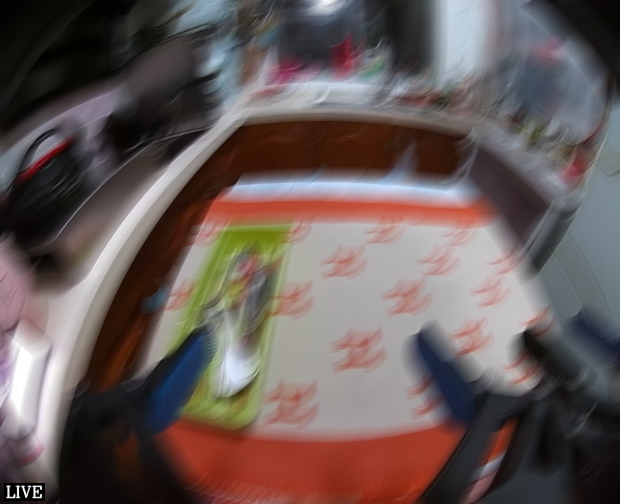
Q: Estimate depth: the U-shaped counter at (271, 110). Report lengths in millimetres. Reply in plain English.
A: Maybe 869 millimeters.
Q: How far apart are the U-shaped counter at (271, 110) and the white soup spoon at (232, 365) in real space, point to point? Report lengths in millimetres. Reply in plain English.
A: Around 991 millimeters, point to point.
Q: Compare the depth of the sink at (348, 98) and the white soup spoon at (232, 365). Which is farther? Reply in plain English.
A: That would be the sink.
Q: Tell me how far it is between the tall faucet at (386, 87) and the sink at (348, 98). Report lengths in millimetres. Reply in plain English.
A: Somewhere around 276 millimeters.
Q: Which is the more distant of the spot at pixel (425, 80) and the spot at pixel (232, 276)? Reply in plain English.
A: The spot at pixel (425, 80).
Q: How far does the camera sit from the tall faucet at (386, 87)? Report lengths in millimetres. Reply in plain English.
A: That's 1065 millimeters.
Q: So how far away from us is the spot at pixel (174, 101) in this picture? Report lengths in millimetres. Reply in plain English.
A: Looks like 545 millimeters.
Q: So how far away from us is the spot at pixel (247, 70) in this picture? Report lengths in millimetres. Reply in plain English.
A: Roughly 889 millimeters from the viewpoint.
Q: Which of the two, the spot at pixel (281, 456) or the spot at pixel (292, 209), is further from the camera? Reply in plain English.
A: I'd go with the spot at pixel (292, 209).
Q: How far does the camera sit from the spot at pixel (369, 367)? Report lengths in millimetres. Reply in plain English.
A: Estimated at 268 millimeters.
